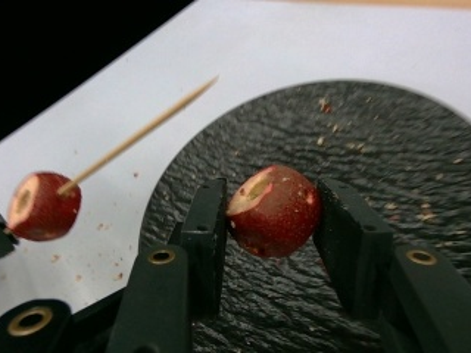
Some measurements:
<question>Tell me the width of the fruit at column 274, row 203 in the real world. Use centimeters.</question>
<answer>approximately 3 cm</answer>
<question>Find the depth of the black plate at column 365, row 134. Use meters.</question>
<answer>approximately 0.21 m</answer>
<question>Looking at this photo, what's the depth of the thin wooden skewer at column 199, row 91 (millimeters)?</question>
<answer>approximately 341 mm</answer>
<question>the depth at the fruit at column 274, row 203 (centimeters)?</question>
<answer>approximately 9 cm</answer>
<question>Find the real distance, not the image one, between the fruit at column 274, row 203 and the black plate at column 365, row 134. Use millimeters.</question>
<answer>approximately 148 mm</answer>
